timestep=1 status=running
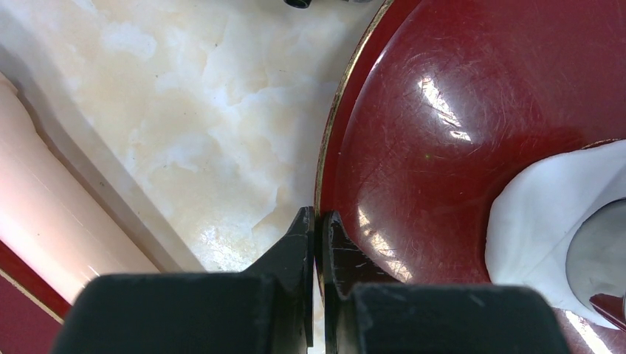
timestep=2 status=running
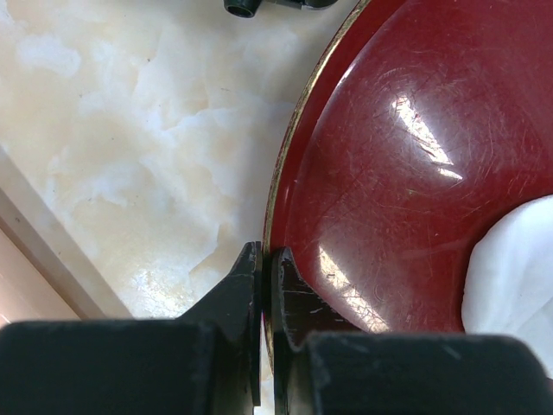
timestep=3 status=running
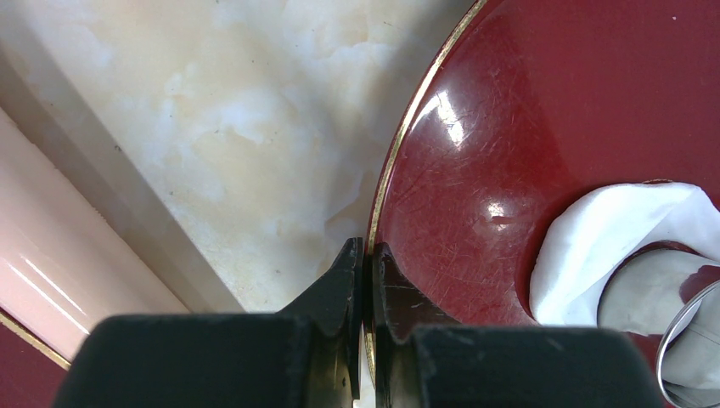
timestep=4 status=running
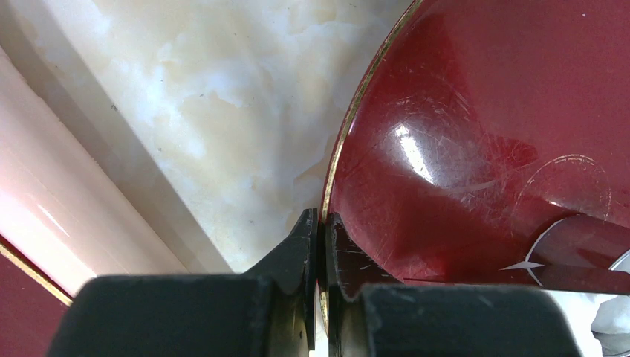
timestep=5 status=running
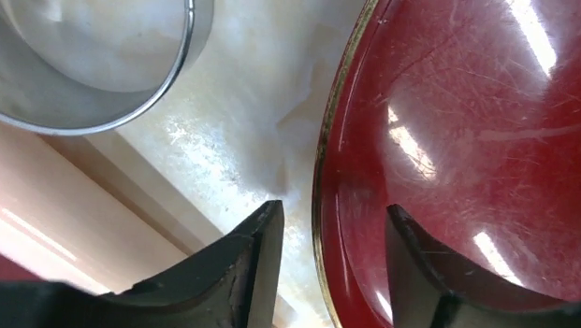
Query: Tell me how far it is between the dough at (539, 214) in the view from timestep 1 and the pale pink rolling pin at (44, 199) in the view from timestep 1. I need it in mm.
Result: About 216 millimeters
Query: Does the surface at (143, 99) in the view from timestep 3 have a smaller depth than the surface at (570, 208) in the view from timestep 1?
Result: Yes
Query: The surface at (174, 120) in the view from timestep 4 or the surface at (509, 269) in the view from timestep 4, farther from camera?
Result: The surface at (509, 269) in the view from timestep 4
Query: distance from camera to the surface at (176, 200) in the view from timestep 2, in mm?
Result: About 158 millimeters
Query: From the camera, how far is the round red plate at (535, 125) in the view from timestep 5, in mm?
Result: About 139 millimeters
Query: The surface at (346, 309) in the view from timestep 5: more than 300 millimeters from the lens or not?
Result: No
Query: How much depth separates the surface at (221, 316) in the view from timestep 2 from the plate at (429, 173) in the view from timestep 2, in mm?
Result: About 74 millimeters
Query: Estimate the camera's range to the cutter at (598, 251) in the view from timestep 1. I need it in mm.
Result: About 141 millimeters
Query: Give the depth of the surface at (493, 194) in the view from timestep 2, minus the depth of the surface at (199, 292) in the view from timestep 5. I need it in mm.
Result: 82 millimeters
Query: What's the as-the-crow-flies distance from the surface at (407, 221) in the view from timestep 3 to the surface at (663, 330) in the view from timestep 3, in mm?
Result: About 115 millimeters
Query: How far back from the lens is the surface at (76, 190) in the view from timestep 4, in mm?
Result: About 105 millimeters
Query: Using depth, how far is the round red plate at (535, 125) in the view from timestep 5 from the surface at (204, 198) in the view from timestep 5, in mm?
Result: About 128 millimeters
